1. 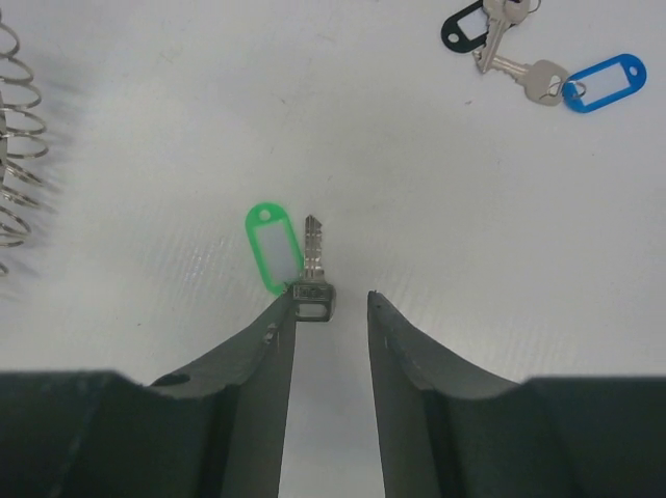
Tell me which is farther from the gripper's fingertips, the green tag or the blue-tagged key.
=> the blue-tagged key
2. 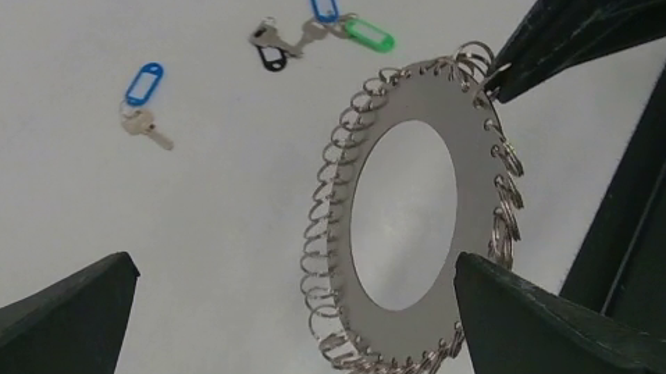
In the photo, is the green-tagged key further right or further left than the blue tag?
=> right
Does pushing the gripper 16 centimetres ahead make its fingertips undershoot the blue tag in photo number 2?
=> yes
